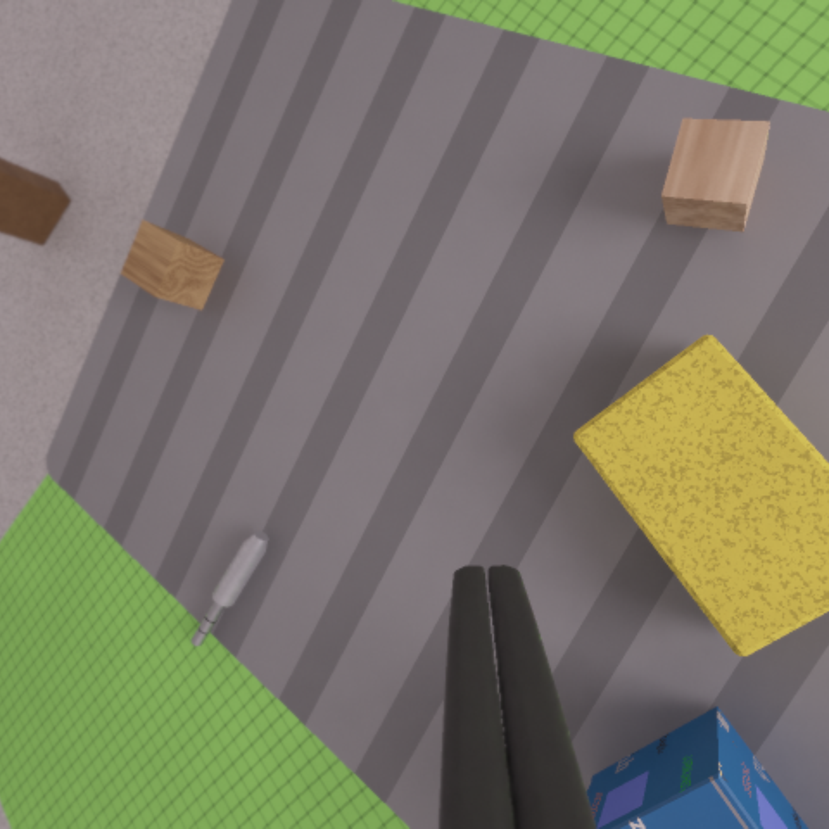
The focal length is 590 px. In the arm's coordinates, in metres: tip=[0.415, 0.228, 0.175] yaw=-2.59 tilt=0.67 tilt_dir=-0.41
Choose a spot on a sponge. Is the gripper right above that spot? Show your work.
Sponge: at (738, 498)
Spot straight below the gripper: (582, 523)
Error right in the picture ≈ 0.054 m
Error up in the picture ≈ 0.014 m
Picture right, in the arm's axes = (cos(yaw), sin(yaw)) = (cos(-2.59), sin(-2.59)) = (-0.852, -0.524)
Picture up, in the arm's axes = (-sin(yaw), cos(yaw)) = (0.524, -0.852)
Move = error right · picture right + error up · picture up = 0.054 · (-0.852, -0.524) + 0.014 · (0.524, -0.852) = (-0.039, -0.040) m
Goal = tip + move = (0.415, 0.228) + (-0.039, -0.040) = (0.376, 0.188) m
Length of the move = √((-0.039)² + (-0.040)²) = 0.056 m
Lined up (within 0.02 m)? 0.056 ≥ 0.02, so no
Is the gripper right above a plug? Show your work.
Plug: at (232, 582)
Spot straight below the gripper: (582, 523)
Error right in the picture ≈ -0.169 m
Error up in the picture ≈ -0.034 m
Picture right, in the arm's axes = (cos(yaw), sin(yaw)) = (cos(-2.59), sin(-2.59)) = (-0.852, -0.524)
Picture up, in the arm's axes = (-sin(yaw), cos(yaw)) = (0.524, -0.852)
Move = error right · picture right + error up · picture up = -0.169 · (-0.852, -0.524) + (-0.034) · (0.524, -0.852) = (0.126, 0.118) m
Goal = tip + move = (0.415, 0.228) + (0.126, 0.118) = (0.541, 0.346) m
Length of the move = √(0.126² + 0.118²) = 0.173 m
Lined up (within 0.02 m)? 0.173 ≥ 0.02, so no
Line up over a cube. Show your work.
Cube: at (714, 173)
Spot straight below the gripper: (582, 523)
Error right in the picture ≈ 0.051 m
Error up in the picture ≈ 0.120 m
Picture right, in the arm's axes = (cos(yaw), sin(yaw)) = (cos(-2.59), sin(-2.59)) = (-0.852, -0.524)
Picture up, in the arm's axes = (-sin(yaw), cos(yaw)) = (0.524, -0.852)
Move = error right · picture right + error up · picture up = 0.051 · (-0.852, -0.524) + 0.120 · (0.524, -0.852) = (0.019, -0.129) m
Goal = tip + move = (0.415, 0.228) + (0.019, -0.129) = (0.434, 0.099) m
Length of the move = √(0.019² + (-0.129)²) = 0.130 m
Already lined up (within 0.02 m)? 0.130 ≥ 0.02, so no
